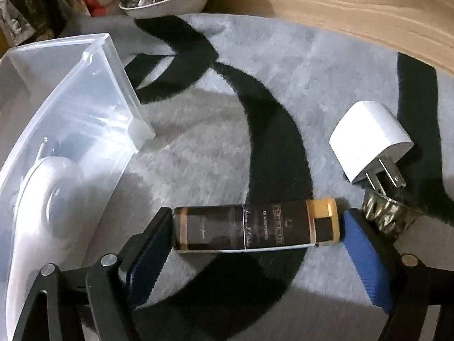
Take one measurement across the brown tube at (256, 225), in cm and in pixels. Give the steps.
Actual size ≈ 2.1 cm
Edge pixels: (255, 205), (258, 250)
Size in the image = √((258 − 255)² + (250 − 205)²) = 45 px
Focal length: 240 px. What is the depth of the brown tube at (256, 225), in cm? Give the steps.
Distance from the camera = focal length × actual size ÷ size in the image = 240 × 2.1 ÷ 45 = 11.2 cm
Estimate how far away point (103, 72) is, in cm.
8.9
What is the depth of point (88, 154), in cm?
13.6
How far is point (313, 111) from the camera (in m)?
0.151
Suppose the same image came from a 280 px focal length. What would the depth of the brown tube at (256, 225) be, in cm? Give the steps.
Distance from the camera = focal length × actual size ÷ size in the image = 280 × 2.1 ÷ 45 = 13.1 cm
